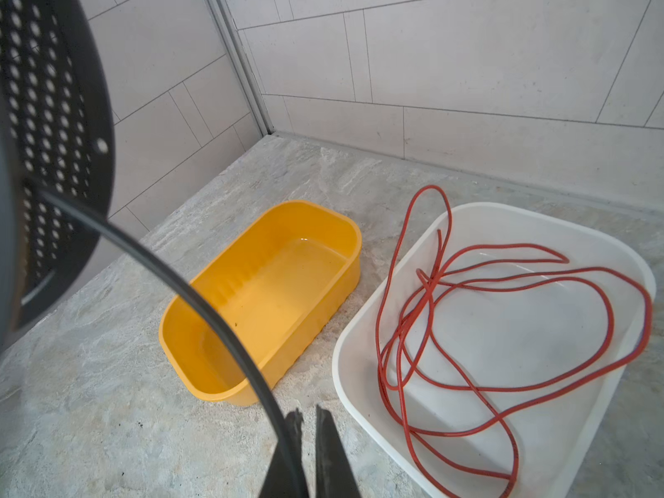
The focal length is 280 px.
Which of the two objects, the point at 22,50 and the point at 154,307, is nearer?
the point at 22,50

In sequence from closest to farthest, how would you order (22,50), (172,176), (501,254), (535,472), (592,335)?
(22,50) → (535,472) → (592,335) → (501,254) → (172,176)

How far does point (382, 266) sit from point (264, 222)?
17.2cm

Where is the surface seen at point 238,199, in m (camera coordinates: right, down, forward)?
(-0.191, -0.090, 0.555)

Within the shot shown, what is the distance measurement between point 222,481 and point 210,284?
0.673 ft

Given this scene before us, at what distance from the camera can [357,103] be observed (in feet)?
1.73

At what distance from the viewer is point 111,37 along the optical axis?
19.27 inches

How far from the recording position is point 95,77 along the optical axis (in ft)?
0.30

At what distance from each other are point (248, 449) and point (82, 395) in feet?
0.90

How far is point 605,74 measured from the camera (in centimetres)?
31.5

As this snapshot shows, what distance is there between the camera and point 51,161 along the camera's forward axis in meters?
0.09

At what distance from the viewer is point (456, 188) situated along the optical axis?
0.43 meters

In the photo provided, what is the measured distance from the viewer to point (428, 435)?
0.23 metres

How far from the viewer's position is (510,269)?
12.57 inches

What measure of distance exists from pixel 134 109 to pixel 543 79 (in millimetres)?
661

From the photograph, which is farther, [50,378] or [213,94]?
[213,94]

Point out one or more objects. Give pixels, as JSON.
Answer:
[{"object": "black cable", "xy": [205, 316]}]

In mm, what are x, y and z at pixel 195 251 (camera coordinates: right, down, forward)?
(-247, 6, 483)
